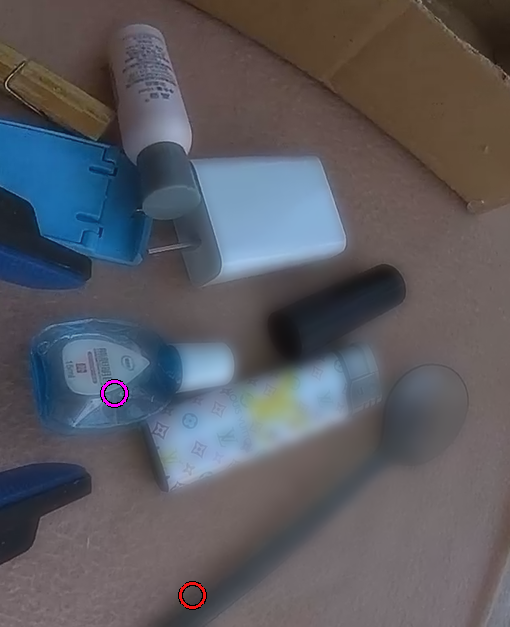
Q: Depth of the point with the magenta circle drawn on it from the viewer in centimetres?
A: approx. 11.7 centimeters
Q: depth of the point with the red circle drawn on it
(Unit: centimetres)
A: approx. 13.4 centimeters
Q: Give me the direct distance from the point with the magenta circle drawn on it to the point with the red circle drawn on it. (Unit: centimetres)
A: approx. 7.0 centimeters
